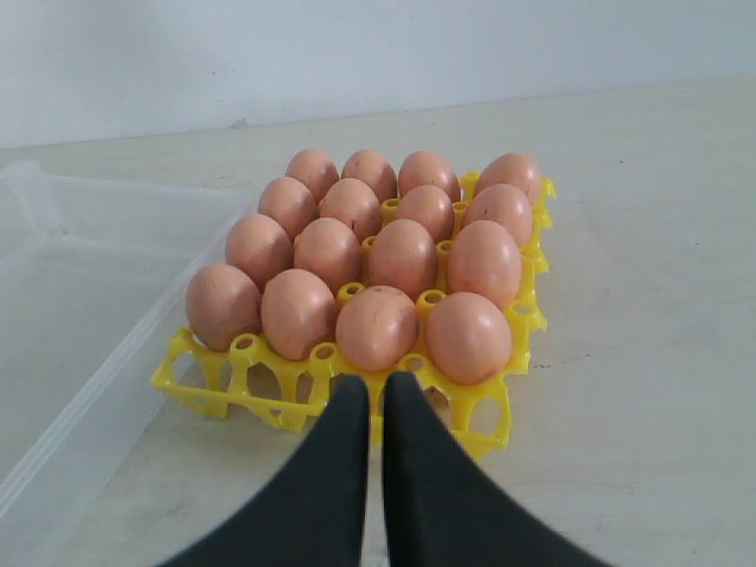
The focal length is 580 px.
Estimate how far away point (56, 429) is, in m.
0.268
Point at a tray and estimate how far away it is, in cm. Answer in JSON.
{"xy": [100, 256], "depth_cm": 48.3}
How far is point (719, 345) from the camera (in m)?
0.334
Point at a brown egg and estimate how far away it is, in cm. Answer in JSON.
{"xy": [468, 333], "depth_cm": 27.5}
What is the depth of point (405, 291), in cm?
32.8
